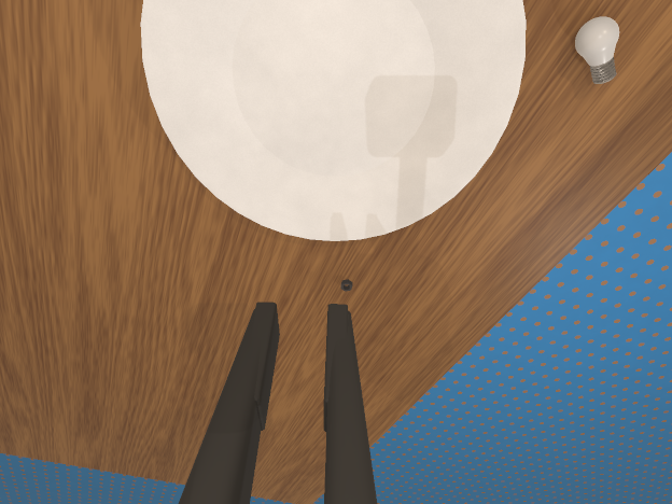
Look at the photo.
the bulb near x=599, y=47-the nut near x=346, y=287 closer to camera:
bulb
the spot at x=38, y=221 depth estimate (centimetres):
31.9
camera range to the plate near x=334, y=100 (centimetres):
25.0
the spot at x=416, y=383 or the spot at x=336, y=37 farther away:
spot at x=416, y=383
the spot at x=252, y=278 distance to camera (centimetres):
35.4
the spot at x=555, y=287 camera range (centimetres):
117.1
camera-nearest of the spot at x=201, y=214 and the spot at x=484, y=138:
spot at x=484, y=138
